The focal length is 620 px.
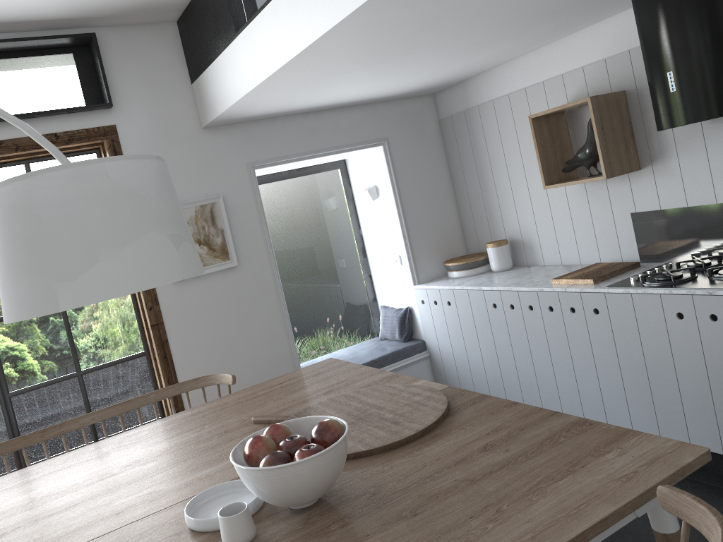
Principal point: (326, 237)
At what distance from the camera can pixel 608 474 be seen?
141 cm

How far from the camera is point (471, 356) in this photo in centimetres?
427

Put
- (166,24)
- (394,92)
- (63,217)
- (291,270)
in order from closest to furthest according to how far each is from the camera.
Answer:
(63,217) < (166,24) < (394,92) < (291,270)

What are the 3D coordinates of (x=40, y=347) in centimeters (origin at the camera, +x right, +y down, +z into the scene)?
(-166, 64, 365)

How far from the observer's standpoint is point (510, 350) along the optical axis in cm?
391

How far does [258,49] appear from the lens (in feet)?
9.94

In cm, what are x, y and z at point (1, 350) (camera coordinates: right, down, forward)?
(-185, 64, 356)

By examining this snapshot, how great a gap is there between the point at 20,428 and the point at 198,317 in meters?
1.17

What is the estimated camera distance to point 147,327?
12.7 feet

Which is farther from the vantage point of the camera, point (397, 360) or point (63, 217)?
point (397, 360)

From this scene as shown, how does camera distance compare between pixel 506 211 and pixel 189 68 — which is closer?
pixel 189 68

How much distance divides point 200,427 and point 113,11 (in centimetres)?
245

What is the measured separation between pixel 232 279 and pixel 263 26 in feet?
5.65

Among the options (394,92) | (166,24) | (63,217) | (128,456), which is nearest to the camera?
(63,217)

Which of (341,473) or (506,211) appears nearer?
(341,473)

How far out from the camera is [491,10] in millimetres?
2718

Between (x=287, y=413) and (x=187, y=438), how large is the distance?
0.39m

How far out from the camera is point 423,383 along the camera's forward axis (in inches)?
92.5

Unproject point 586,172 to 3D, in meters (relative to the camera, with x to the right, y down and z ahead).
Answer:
(1.59, -0.40, 3.81)

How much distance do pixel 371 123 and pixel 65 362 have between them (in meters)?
2.62

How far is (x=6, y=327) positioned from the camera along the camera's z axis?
11.7ft

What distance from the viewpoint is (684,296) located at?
111 inches

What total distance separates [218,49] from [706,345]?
2.85 metres
